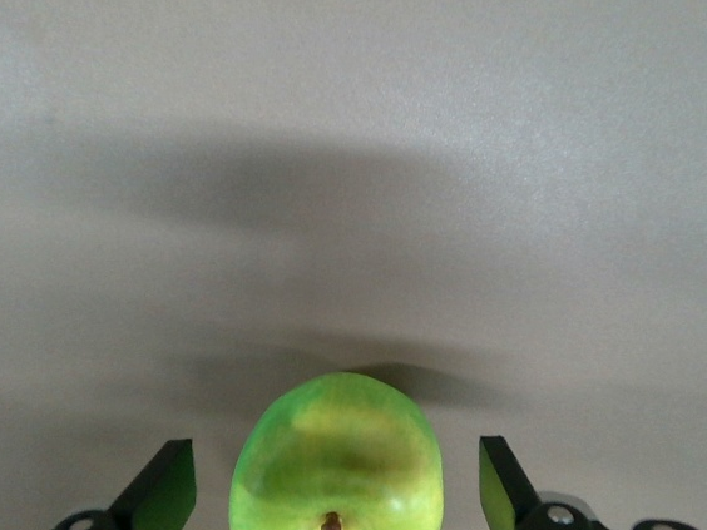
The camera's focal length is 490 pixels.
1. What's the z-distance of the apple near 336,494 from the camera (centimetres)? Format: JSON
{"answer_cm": 15.8}
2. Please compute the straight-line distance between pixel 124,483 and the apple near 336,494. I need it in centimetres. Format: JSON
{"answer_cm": 13.7}
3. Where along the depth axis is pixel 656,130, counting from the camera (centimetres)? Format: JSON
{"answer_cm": 18.3}
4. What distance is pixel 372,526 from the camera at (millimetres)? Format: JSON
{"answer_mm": 158}
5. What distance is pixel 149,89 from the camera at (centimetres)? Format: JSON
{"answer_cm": 19.8}
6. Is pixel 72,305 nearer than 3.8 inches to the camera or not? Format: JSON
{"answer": false}
